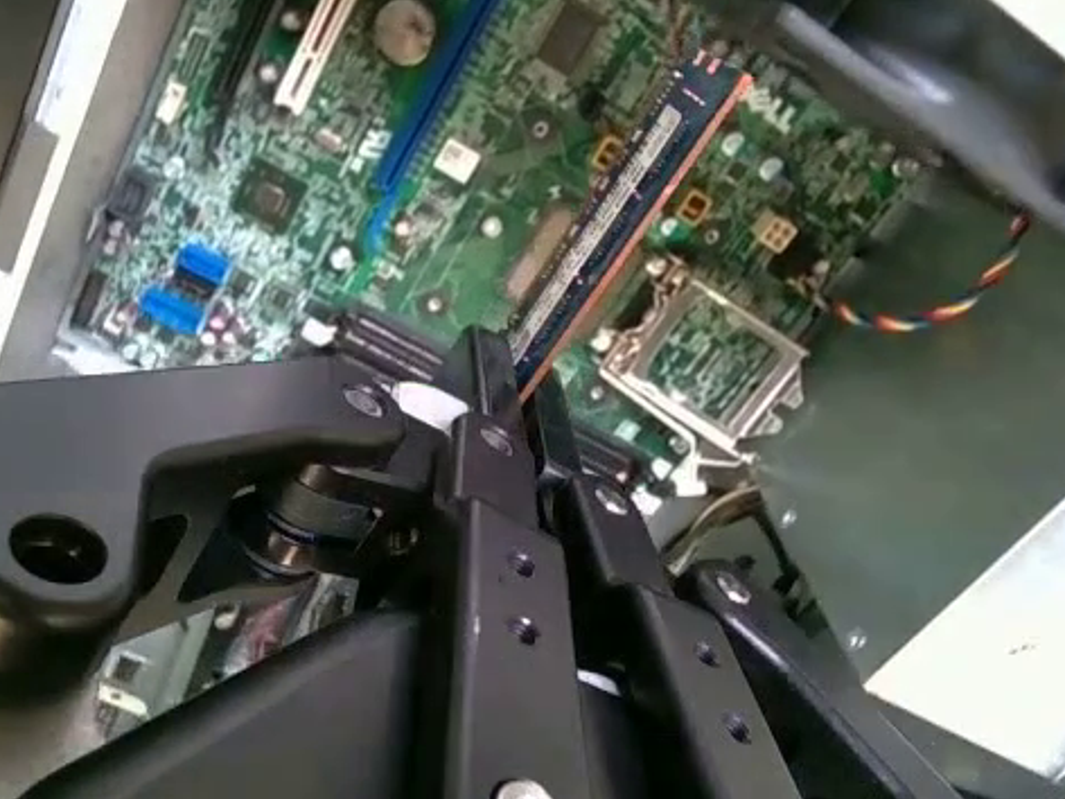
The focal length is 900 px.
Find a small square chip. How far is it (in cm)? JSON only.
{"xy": [576, 25], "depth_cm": 29.5}
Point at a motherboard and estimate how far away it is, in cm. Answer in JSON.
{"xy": [409, 71], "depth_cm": 30.3}
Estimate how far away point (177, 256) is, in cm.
33.3
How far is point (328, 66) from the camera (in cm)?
30.2
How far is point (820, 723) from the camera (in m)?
0.098
